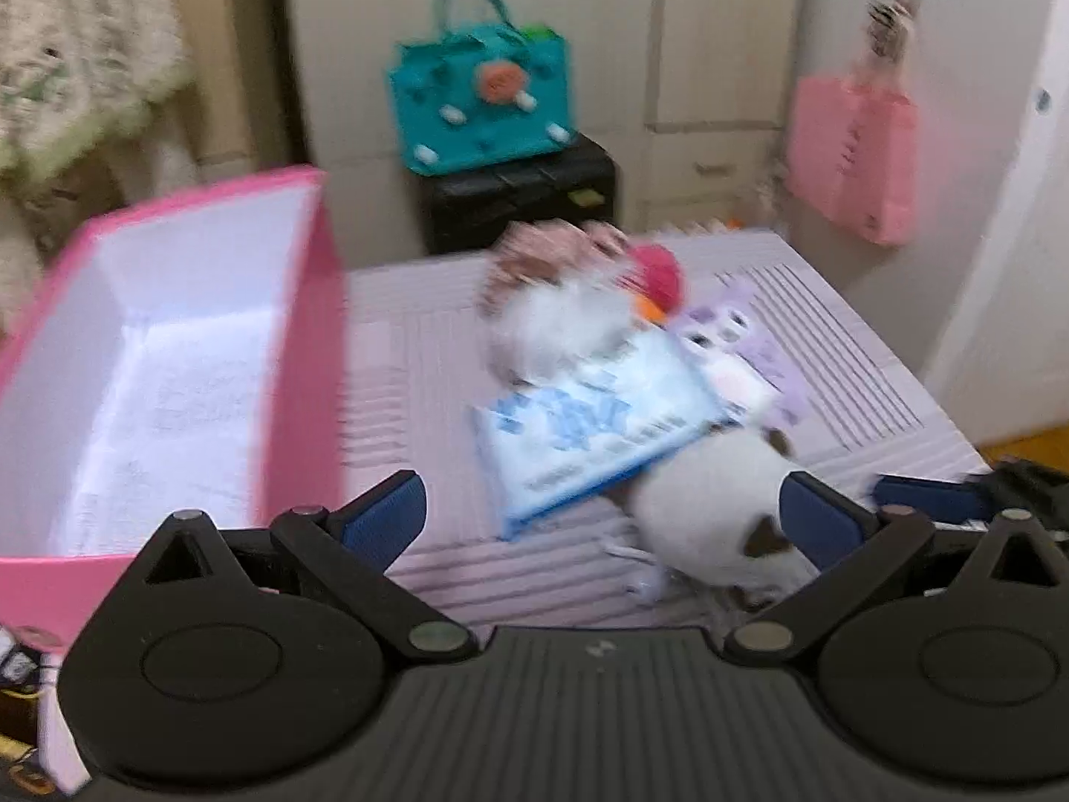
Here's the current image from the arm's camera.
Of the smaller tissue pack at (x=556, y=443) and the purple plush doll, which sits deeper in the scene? The purple plush doll.
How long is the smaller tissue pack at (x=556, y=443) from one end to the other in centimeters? ~11.7 cm.
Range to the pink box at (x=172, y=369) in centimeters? ~31.5 cm.
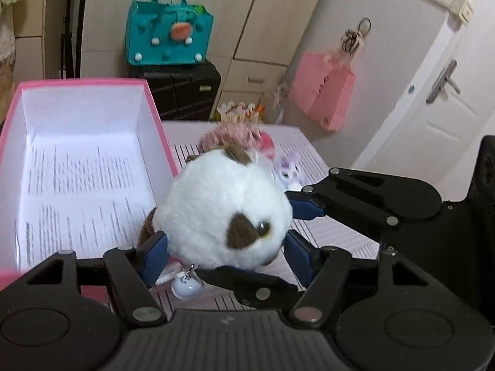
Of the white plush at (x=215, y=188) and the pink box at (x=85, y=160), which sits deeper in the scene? The pink box.
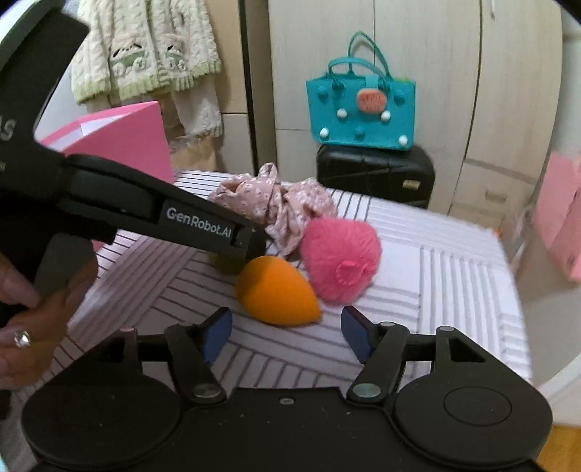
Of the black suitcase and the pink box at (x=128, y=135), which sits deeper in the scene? The black suitcase.
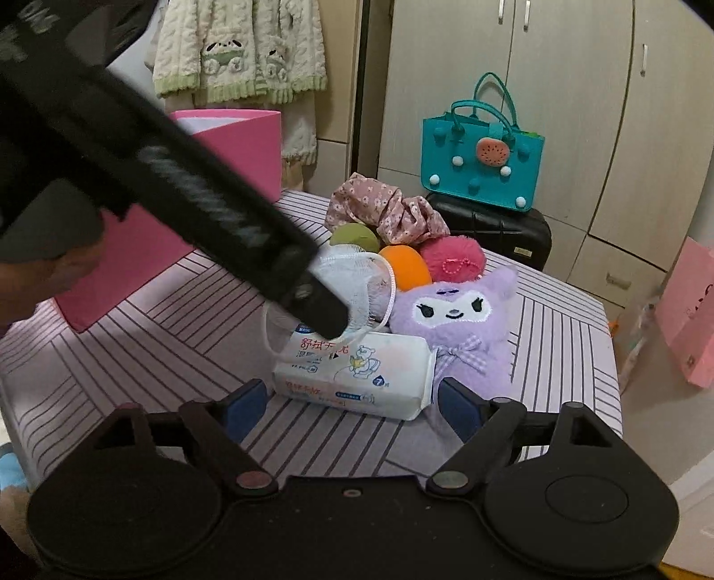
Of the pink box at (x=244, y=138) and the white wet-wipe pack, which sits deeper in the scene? The pink box.
